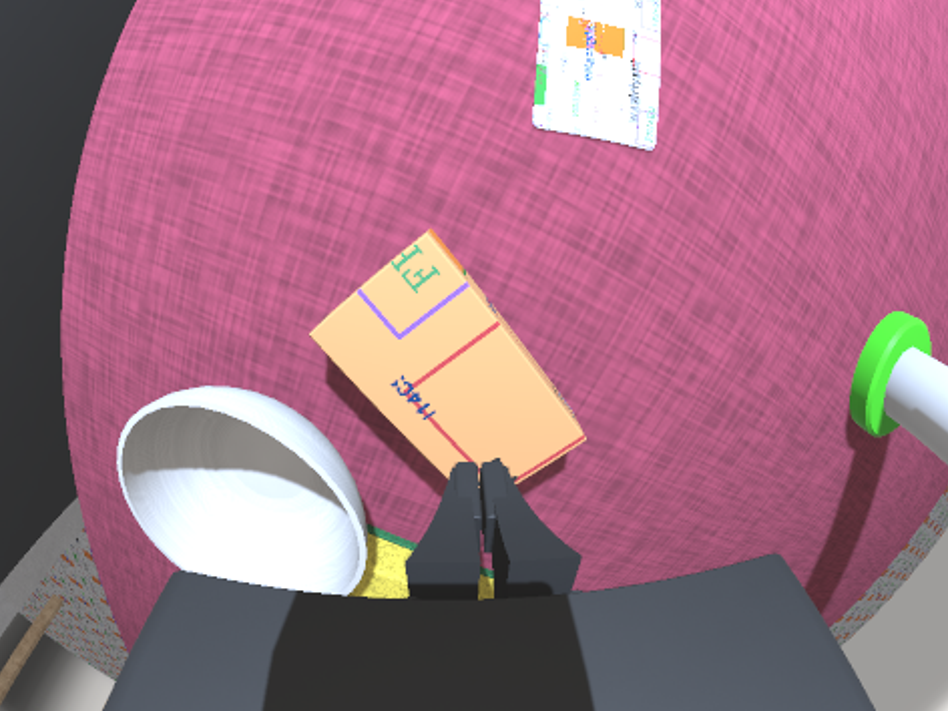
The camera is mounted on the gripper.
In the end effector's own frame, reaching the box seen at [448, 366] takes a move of 1.0 cm left, 2.5 cm up and 3.5 cm forward.
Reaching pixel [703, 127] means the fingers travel 10.3 cm right, 12.8 cm up and 6.4 cm forward.
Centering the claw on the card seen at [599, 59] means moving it 5.2 cm right and 15.0 cm up.
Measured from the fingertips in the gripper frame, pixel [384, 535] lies 4.7 cm left, 8.8 cm down and 5.6 cm forward.
